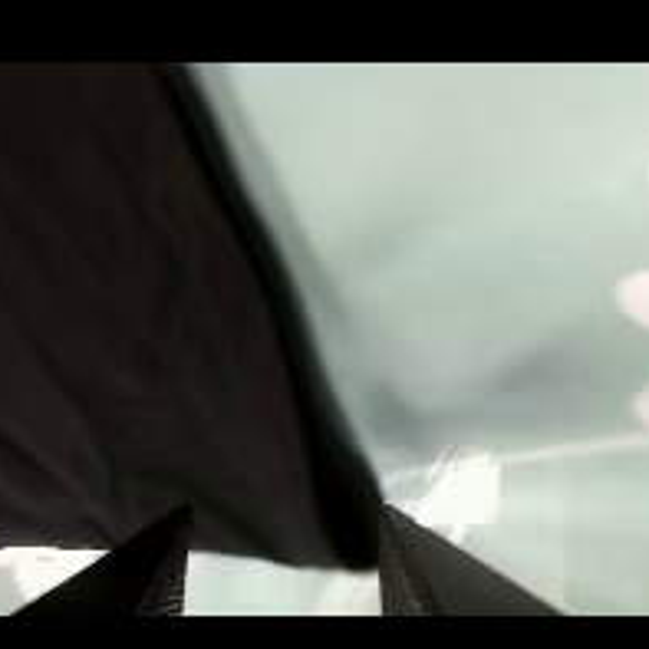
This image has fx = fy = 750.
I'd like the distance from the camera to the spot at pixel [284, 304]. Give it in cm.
18.0 cm
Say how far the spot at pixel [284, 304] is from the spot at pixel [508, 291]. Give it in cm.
5.5 cm
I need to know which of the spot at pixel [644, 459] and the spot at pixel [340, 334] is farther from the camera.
the spot at pixel [340, 334]
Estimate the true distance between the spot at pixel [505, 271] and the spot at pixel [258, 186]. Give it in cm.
5.7 cm
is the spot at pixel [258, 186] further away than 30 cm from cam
no
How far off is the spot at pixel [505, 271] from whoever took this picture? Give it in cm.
14.7 cm
